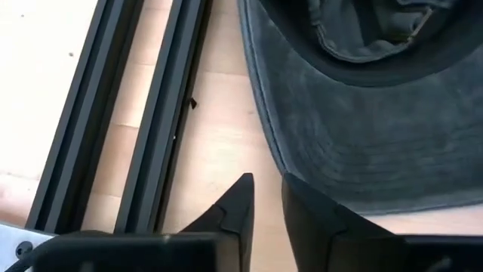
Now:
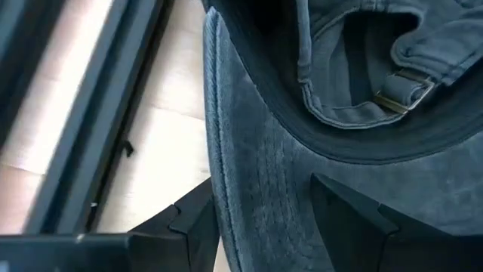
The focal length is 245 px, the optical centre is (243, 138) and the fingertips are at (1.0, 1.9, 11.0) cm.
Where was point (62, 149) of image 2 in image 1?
[148, 108]
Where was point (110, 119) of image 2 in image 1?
[179, 82]
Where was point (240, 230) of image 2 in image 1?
[276, 125]
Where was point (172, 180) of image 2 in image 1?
[227, 122]
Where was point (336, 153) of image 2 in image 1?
[353, 79]
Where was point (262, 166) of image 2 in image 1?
[290, 85]
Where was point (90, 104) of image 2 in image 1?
[164, 74]
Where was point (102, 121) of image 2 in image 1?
[173, 84]
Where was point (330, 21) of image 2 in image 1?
out of view
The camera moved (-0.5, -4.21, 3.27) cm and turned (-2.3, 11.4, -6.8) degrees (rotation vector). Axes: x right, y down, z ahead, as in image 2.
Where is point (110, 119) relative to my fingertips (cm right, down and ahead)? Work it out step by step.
Match in image 1: (179, 82)
Lens distortion: small
Corrected for the turn = (179, 82) rotated by (2.3, -11.4, 6.8) degrees = (131, 56)
Disparity in y = 56 - 119 = -63 px
Pixels from centre = 56 - 138 = -82 px
Depth = (focal length * move down - pixels from centre * move ahead) / disparity = (245 * (-4.21) - (-82) * 3.27) / (-63) = (-1031.45 - (-268.14)) / (-63) = -763.31 / (-63) = 12.1 cm
Right of the camera = (x - centre x) * depth / focal length = (110 - 243) * 12.1 / 245 = -6.6 cm
Down from the camera = (y - centre y) * depth / focal length = (119 - 138) * 12.1 / 245 = -0.9 cm
Offset = (right, down, depth) - fingertips = (-6.6, -0.9, 12.1) - (1.0, 1.9, 11.0) = (-7.6, -2.8, 1.1) cm
Between the fingers? no
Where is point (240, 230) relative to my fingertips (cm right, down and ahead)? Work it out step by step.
Match in image 1: (276, 125)
Lens distortion: small
Corrected for the turn = (276, 125) rotated by (2.3, -11.4, 6.8) degrees = (229, 116)
Disparity in y = 116 - 230 = -114 px
Pixels from centre = 116 - 138 = -22 px
Depth = (focal length * move down - pixels from centre * move ahead) / disparity = (245 * (-4.21) - (-22) * 3.27) / (-114) = (-1031.45 - (-71.94)) / (-114) = -959.51 / (-114) = 8.4 cm
Right of the camera = (x - centre x) * depth / focal length = (240 - 243) * 8.4 / 245 = -0.1 cm
Down from the camera = (y - centre y) * depth / focal length = (230 - 138) * 8.4 / 245 = 3.2 cm
Offset = (right, down, depth) - fingertips = (-0.1, 3.2, 8.4) - (1.0, 1.9, 11.0) = (-1.1, 1.3, -2.6) cm
Between the fingers? maybe
